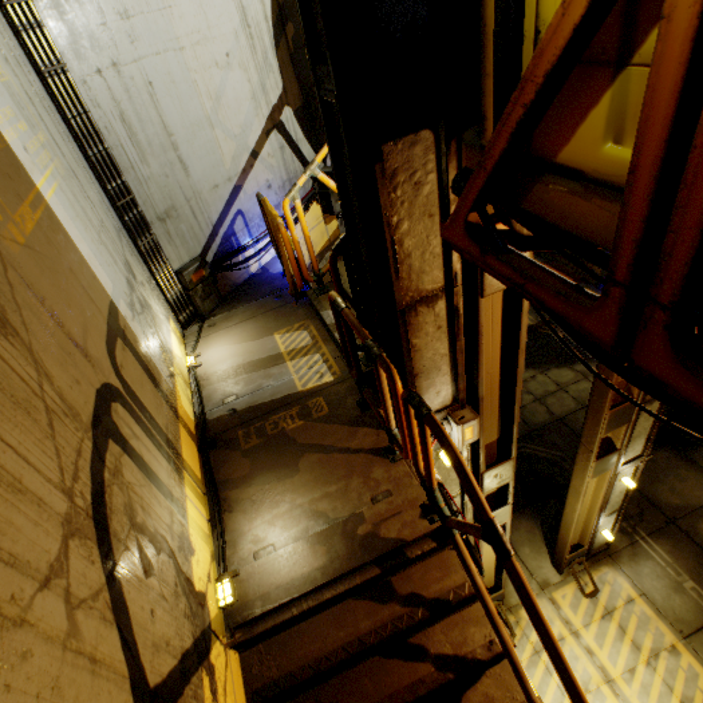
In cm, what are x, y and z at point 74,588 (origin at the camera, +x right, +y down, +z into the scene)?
(-118, 100, 177)

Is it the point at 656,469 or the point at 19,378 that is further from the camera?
the point at 656,469

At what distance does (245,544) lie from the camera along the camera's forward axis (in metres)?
3.70

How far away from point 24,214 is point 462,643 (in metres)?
4.35

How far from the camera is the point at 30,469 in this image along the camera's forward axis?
70.2 inches

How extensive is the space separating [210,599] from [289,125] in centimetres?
708

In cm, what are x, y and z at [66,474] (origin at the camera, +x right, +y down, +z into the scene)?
(-139, 60, 203)

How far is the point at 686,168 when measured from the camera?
1143 mm

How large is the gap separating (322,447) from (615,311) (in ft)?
10.6

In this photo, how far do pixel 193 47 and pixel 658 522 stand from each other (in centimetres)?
1159

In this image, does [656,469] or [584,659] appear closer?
[584,659]

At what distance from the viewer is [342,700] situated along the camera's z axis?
3.19 meters

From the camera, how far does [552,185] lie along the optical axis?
180cm

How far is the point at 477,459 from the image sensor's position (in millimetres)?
4982

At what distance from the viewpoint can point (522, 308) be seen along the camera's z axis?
12.3ft

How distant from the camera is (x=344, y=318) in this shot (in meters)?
3.67

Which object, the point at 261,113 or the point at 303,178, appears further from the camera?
the point at 261,113

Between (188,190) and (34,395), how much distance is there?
15.6ft

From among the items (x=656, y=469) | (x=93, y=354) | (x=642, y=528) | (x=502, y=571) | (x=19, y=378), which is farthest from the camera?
(x=656, y=469)

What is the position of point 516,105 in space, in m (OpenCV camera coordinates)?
(0.60, -0.90, 1.58)

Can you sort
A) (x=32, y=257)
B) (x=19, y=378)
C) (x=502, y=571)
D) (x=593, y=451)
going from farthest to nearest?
(x=502, y=571)
(x=593, y=451)
(x=32, y=257)
(x=19, y=378)

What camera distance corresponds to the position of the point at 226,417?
4.89 metres

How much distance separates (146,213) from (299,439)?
3.70 m
